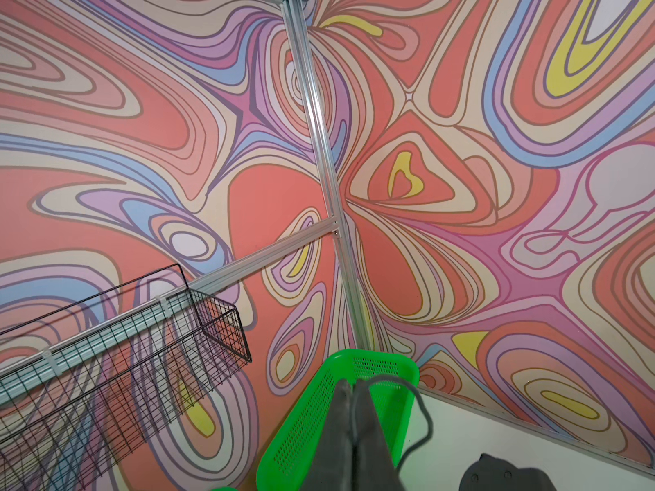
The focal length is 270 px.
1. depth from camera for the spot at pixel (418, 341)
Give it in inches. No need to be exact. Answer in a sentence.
The depth is 30 in.
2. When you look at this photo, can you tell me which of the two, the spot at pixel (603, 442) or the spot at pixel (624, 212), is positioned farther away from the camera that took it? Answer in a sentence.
The spot at pixel (603, 442) is more distant.
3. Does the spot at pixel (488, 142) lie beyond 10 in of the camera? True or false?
True.
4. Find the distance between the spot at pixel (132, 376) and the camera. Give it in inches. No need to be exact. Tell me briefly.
Around 19 in.
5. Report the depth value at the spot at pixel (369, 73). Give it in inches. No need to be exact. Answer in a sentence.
It's 23 in away.
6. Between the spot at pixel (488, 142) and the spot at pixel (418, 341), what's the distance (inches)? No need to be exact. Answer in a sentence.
It's about 20 in.
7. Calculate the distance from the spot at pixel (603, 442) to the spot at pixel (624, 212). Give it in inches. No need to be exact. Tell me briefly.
Around 18 in, point to point.
